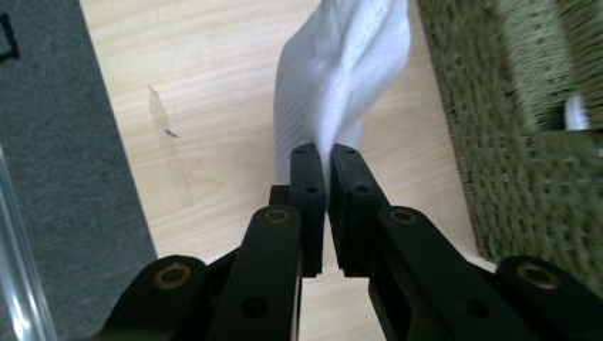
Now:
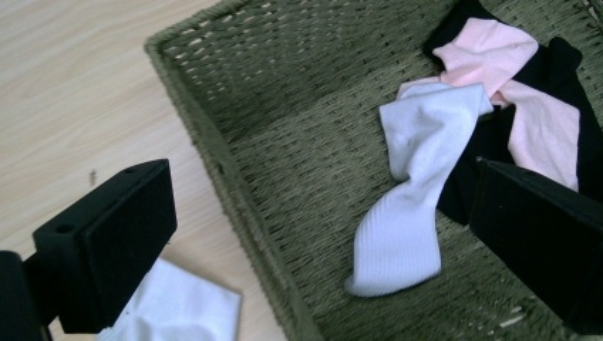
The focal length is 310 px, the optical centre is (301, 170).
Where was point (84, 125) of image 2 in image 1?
out of view
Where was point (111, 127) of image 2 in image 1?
out of view
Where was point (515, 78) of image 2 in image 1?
out of view
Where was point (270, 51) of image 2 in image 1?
out of view
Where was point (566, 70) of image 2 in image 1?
out of view
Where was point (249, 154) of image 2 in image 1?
out of view
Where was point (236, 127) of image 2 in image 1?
out of view
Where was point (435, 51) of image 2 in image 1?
out of view
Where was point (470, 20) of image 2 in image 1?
out of view
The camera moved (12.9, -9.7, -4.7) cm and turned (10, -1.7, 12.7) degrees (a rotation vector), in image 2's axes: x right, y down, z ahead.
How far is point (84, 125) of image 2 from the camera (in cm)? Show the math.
Match in image 1: out of view, so can't triangulate
Depth by eye ~ 29.6 cm
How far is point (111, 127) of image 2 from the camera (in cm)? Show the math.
Match in image 1: out of view, so can't triangulate
Depth by eye ~ 29.5 cm
